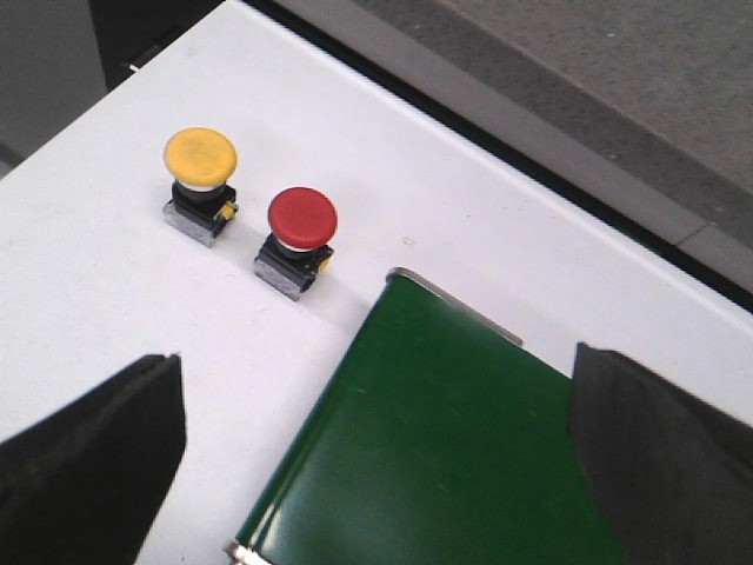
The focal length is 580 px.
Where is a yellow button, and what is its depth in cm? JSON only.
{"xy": [200, 155], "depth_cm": 31.8}
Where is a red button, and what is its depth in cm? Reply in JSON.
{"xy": [301, 214], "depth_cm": 31.6}
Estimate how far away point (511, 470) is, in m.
0.286
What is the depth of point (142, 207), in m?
0.377
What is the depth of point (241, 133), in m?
0.424
